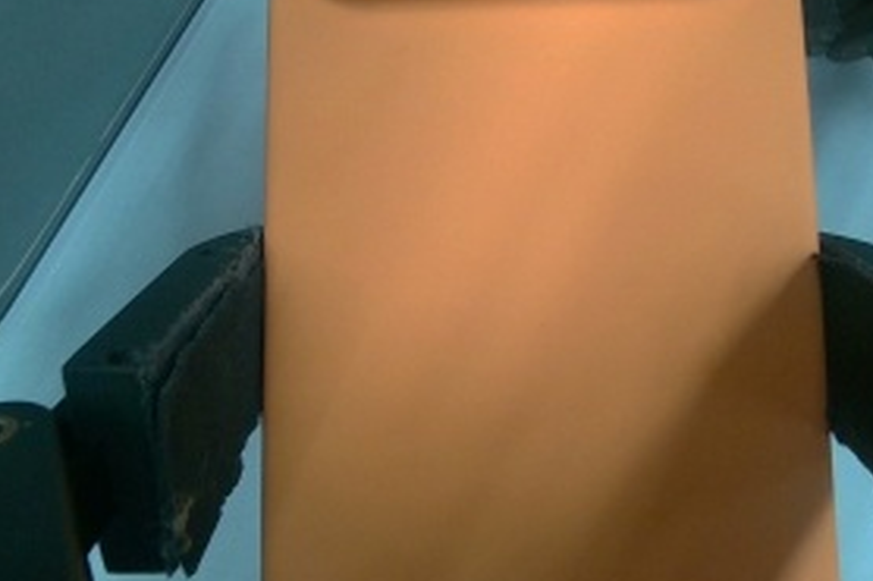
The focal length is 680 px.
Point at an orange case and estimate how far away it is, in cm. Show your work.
Location: (547, 441)
Opposite edges: (268, 226), (814, 226)
Size in the image = 814 − 268 = 546 px
Actual size ≈ 6.6 cm
Depth = focal length × actual size / size in the image = 680 × 6.6 / 546 = 8.2 cm
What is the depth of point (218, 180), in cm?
15.2
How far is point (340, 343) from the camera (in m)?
0.081
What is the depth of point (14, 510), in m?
0.050
